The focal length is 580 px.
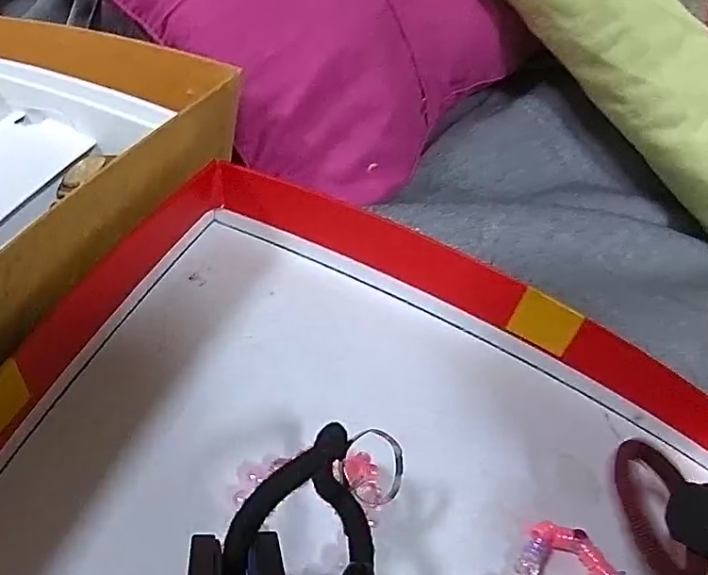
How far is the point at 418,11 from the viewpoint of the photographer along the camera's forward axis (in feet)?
1.03

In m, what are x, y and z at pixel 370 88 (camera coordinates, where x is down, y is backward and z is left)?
(-0.101, -0.284, -0.012)

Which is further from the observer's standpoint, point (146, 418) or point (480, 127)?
point (480, 127)

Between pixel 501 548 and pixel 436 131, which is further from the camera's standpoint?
pixel 436 131

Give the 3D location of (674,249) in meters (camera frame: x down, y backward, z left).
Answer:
(-0.036, -0.358, -0.223)

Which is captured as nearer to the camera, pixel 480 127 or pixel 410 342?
pixel 410 342

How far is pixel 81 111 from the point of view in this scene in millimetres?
241

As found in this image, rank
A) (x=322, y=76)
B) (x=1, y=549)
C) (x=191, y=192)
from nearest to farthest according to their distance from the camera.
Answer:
(x=1, y=549) < (x=191, y=192) < (x=322, y=76)

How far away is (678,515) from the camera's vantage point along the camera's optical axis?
159 millimetres

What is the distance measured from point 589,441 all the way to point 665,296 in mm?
154

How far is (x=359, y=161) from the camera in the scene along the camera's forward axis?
281mm

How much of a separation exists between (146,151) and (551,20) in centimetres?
27.7

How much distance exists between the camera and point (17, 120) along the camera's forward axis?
0.818 ft

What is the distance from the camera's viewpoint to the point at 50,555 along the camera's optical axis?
0.421 ft

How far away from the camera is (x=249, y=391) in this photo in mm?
182

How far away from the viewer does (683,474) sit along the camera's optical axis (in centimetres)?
20.8

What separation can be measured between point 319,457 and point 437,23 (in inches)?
11.36

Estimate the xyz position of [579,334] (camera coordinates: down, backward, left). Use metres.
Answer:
(0.014, -0.211, -0.087)

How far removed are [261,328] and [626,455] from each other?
0.492 feet

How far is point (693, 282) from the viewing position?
1.125 feet

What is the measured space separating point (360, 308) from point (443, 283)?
0.03m

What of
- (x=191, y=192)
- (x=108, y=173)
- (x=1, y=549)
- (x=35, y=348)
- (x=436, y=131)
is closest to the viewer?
(x=1, y=549)

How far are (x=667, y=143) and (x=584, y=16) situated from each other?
0.318 ft
